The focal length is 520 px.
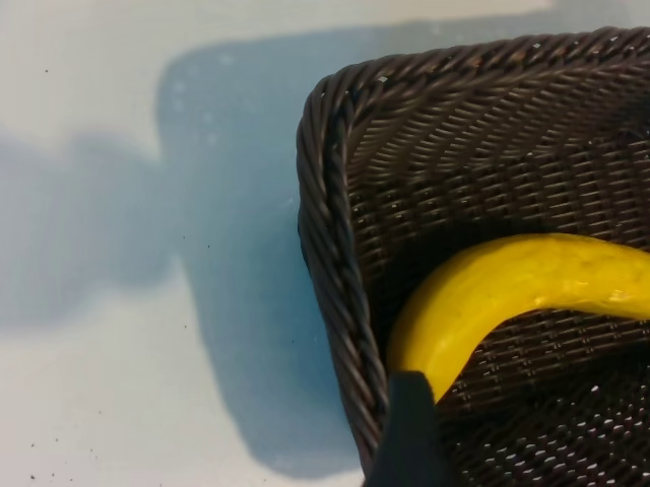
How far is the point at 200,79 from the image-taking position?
0.479ft

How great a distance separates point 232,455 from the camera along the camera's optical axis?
13.5 cm

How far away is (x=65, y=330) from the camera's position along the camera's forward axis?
127mm

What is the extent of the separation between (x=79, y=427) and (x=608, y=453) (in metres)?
0.136

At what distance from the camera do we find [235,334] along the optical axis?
139 millimetres

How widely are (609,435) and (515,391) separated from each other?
0.027 m

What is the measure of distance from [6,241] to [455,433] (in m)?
0.126

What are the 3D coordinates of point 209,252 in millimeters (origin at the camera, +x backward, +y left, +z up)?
(-139, 32, -6)

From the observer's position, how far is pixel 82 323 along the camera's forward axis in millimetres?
128

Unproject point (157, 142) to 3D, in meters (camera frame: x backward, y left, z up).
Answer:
(-0.139, 0.046, 0.023)

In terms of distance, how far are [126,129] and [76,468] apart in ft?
0.274

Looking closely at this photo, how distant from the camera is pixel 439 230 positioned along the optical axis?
0.495 ft

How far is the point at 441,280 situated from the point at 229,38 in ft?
0.296

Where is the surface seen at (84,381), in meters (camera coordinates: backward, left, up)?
(-0.127, 0.059, -0.037)

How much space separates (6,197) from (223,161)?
0.052 m

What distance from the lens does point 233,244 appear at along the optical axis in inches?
5.58

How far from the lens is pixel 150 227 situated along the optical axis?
0.445ft

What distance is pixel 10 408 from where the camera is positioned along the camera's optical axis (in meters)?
0.122
